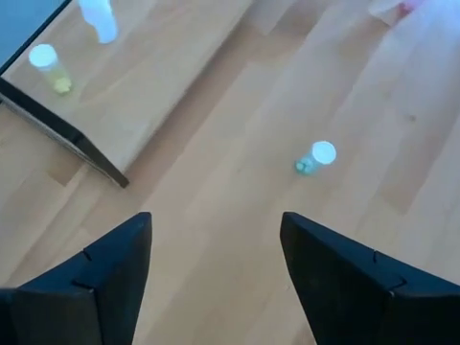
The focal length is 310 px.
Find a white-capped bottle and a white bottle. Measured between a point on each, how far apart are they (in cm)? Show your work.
White-capped bottle: at (42, 56), depth ≈ 31.9 cm
White bottle: at (100, 17), depth ≈ 35.4 cm
Offset across the image ≈ 7.6 cm
Depth offset = 35.4 - 31.9 = 3.5 cm
Total distance = √(offset across the image² + depth offset²) = √(7.6² + 3.5²) = 8.4 cm
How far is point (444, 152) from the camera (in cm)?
41.5
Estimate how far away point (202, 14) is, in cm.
40.3
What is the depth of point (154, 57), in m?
0.388
